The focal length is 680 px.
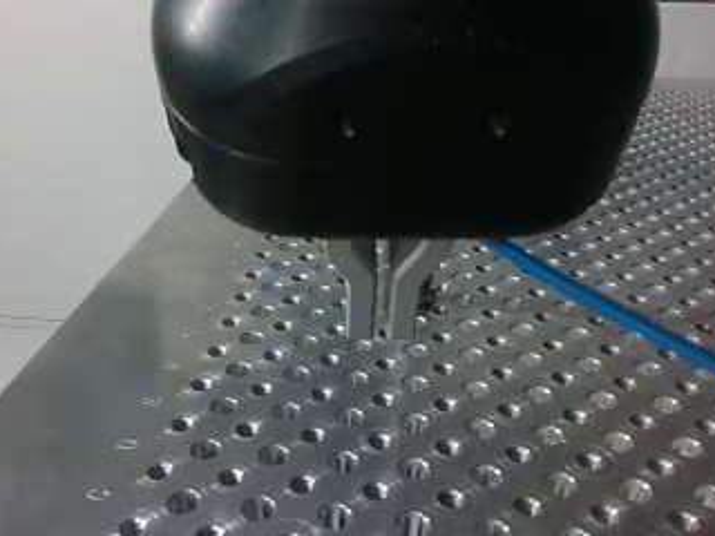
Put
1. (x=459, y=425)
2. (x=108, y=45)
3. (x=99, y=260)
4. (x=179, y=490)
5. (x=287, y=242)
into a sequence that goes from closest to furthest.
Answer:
(x=179, y=490)
(x=459, y=425)
(x=287, y=242)
(x=108, y=45)
(x=99, y=260)

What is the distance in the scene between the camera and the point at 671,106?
58.4 cm

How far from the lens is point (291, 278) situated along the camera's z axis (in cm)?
29.2

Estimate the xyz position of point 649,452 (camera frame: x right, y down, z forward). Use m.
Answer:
(0.086, 0.054, 0.202)

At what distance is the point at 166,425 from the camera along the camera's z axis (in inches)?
8.01

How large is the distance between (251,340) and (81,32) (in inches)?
42.98

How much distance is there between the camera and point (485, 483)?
19.0 centimetres

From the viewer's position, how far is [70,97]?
1213 mm

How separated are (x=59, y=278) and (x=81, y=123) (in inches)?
13.80

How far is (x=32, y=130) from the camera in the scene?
1.248 meters

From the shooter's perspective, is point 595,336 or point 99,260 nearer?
point 595,336

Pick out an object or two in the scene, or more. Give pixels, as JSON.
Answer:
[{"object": "blue cable", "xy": [635, 324]}]

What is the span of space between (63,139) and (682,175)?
1.125m

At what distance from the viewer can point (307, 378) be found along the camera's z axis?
0.746ft

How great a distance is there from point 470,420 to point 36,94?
4.029 feet

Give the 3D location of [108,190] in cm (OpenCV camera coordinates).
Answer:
(-48.0, -14.8, 129.8)

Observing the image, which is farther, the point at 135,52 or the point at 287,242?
the point at 135,52

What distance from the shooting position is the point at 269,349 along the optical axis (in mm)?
242
